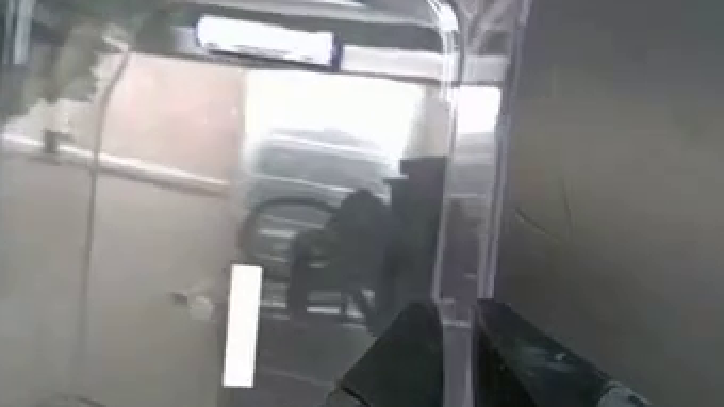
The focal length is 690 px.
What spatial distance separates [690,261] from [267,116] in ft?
0.46

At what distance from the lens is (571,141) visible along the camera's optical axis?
0.21 meters

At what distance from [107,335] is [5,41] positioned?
0.336 feet

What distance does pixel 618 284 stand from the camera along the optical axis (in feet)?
0.69

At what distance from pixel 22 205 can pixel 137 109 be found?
51 mm

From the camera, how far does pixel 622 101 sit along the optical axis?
0.21m

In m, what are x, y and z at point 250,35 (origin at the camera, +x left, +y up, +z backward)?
(0.035, 0.053, -0.218)

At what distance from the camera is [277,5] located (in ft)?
0.71

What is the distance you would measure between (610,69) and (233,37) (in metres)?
0.12

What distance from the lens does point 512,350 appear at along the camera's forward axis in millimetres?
86

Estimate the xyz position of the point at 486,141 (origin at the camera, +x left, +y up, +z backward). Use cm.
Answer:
(-3.9, 1.9, -21.3)

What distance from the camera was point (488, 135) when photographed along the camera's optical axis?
0.21m

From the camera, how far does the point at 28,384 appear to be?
0.756 ft

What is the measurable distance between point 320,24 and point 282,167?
4.6 centimetres

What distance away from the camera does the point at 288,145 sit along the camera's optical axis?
21.9cm

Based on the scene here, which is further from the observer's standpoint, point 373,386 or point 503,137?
point 503,137

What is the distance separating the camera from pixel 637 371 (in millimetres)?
210

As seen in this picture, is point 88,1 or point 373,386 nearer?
point 373,386

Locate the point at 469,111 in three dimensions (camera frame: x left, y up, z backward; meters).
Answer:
(-0.033, 0.028, -0.213)

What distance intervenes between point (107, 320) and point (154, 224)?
36mm
